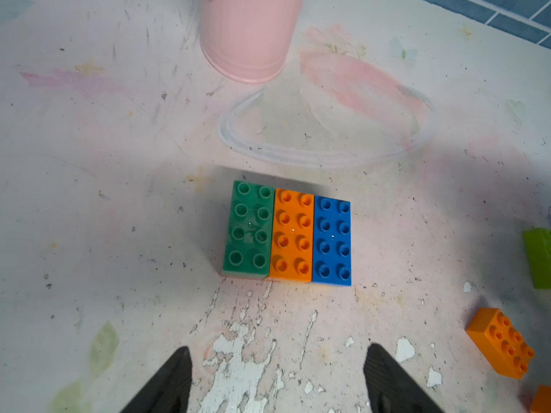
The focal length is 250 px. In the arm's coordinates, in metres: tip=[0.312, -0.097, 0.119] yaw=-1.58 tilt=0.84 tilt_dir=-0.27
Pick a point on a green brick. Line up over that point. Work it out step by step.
Green brick: pixel (248, 239)
Where the gripper would land: (241, 323)
Gap right in the picture ~ -0.002 m
Gap up in the picture ~ 0.054 m
Picture right, in the arm's axes = (cos(yaw), sin(yaw)) = (cos(-1.58), sin(-1.58)) = (-0.009, -1.000)
Picture up, in the arm's axes = (-sin(yaw), cos(yaw)) = (1.000, -0.009)
Move = gap right * picture right + gap up * picture up = -0.002 * (-0.009, -1.000) + 0.054 * (1.000, -0.009) = (0.054, 0.002) m
Target = tip + move = (0.312, -0.097) + (0.054, 0.002) = (0.366, -0.095) m
Length of the move = sqrt(0.054**2 + 0.002**2) = 0.054 m
Lined up to begin with (within 0.02 m)? 0.054 >= 0.02, so no
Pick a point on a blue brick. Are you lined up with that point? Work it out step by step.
Blue brick: pixel (332, 210)
Where the gripper would land: (241, 323)
Gap right in the picture ~ 0.063 m
Gap up in the picture ~ 0.080 m
Picture right, in the arm's axes = (cos(yaw), sin(yaw)) = (cos(-1.58), sin(-1.58)) = (-0.009, -1.000)
Picture up, in the arm's axes = (-sin(yaw), cos(yaw)) = (1.000, -0.009)
Move = gap right * picture right + gap up * picture up = 0.063 * (-0.009, -1.000) + 0.080 * (1.000, -0.009) = (0.079, -0.064) m
Target = tip + move = (0.312, -0.097) + (0.079, -0.064) = (0.391, -0.161) m
Length of the move = sqrt(0.079**2 + (-0.064)**2) = 0.102 m
Lined up (within 0.02 m)? 0.102 >= 0.02, so no
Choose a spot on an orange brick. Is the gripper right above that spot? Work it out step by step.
Orange brick: pixel (493, 334)
Where the gripper would land: (241, 323)
Gap right in the picture ~ 0.223 m
Gap up in the picture ~ -0.012 m
Picture right, in the arm's axes = (cos(yaw), sin(yaw)) = (cos(-1.58), sin(-1.58)) = (-0.009, -1.000)
Picture up, in the arm's axes = (-sin(yaw), cos(yaw)) = (1.000, -0.009)
Move = gap right * picture right + gap up * picture up = 0.223 * (-0.009, -1.000) + (-0.012) * (1.000, -0.009) = (-0.014, -0.223) m
Target = tip + move = (0.312, -0.097) + (-0.014, -0.223) = (0.298, -0.320) m
Length of the move = sqrt((-0.014)**2 + (-0.223)**2) = 0.223 m
Lined up (within 0.02 m)? 0.223 >= 0.02, so no
